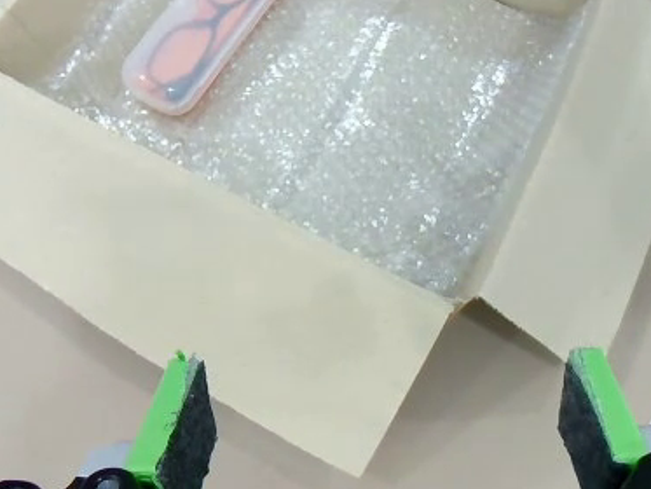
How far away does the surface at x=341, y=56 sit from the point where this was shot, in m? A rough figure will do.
0.45 meters

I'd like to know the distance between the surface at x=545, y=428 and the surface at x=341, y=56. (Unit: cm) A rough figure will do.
30 centimeters

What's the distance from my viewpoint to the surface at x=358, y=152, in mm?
430 millimeters

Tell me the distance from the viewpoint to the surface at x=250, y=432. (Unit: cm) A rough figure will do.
40 centimeters

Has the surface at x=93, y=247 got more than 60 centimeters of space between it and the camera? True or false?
False

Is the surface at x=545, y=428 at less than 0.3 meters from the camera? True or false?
False

